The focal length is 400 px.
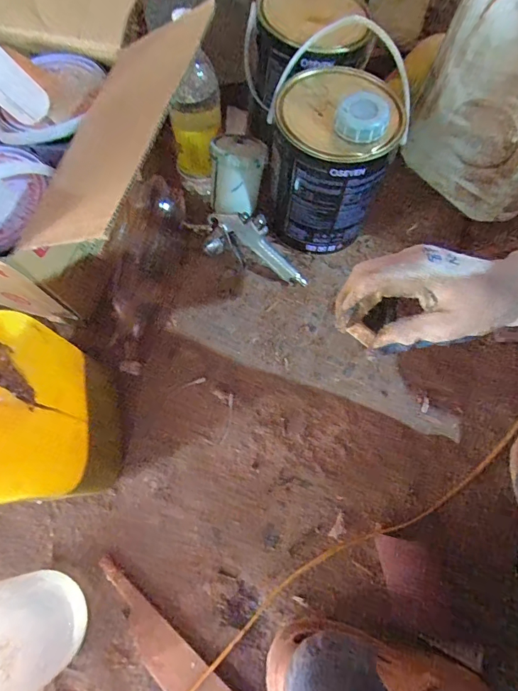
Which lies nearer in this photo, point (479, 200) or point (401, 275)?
point (401, 275)

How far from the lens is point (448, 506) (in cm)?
54.8

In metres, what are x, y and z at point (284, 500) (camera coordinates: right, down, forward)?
(0.036, 0.214, 0.556)

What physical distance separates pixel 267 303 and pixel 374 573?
412mm

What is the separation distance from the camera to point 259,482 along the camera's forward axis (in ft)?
1.853

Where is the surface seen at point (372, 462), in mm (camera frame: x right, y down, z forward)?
(161, 165, 570)

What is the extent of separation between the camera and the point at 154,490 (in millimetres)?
567

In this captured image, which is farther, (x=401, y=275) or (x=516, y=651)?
(x=516, y=651)

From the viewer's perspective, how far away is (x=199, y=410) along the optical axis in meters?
0.598

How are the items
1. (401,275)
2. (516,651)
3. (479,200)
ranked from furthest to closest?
(479,200) > (516,651) > (401,275)

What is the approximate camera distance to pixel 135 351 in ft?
1.932

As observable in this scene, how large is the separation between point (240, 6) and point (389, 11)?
0.469 meters

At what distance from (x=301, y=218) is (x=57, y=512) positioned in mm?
549

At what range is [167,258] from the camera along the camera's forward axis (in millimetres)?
622

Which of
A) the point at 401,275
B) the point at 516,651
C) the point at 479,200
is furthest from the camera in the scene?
the point at 479,200

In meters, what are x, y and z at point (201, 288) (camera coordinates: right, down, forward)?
(-0.092, -0.092, 0.651)

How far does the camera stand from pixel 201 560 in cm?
53.7

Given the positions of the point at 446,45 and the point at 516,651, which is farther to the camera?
the point at 446,45

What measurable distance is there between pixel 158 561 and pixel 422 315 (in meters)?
0.463

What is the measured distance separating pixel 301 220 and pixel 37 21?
1.536ft

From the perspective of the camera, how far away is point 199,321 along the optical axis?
63.8 centimetres

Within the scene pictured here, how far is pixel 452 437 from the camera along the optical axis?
581 millimetres

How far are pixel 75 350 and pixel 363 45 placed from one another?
581mm
